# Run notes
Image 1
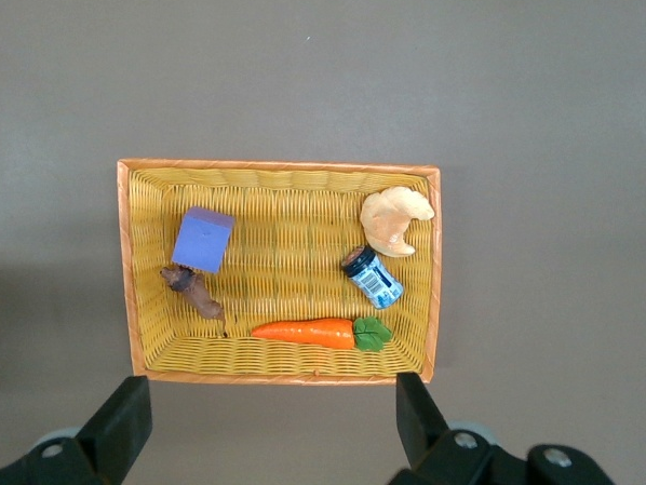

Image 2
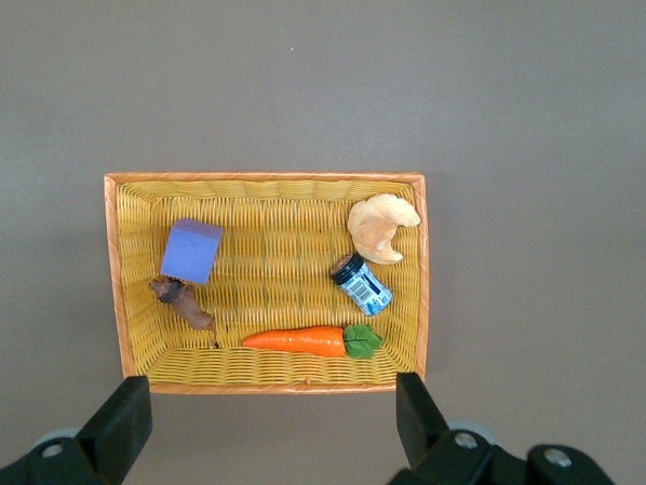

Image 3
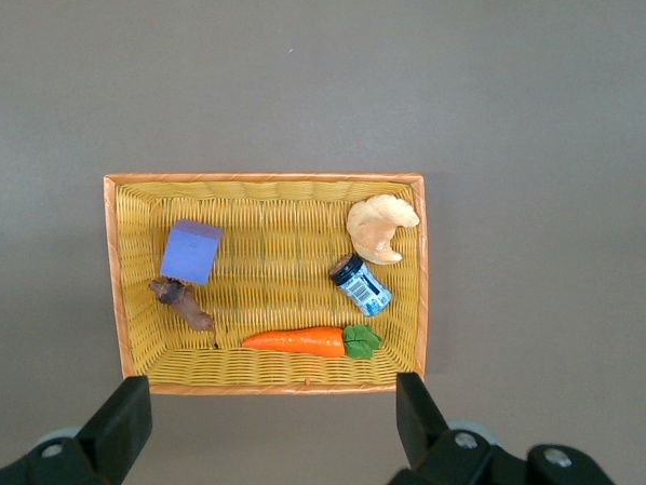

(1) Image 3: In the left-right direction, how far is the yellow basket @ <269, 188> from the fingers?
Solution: My estimate is 0.028 meters to the left.
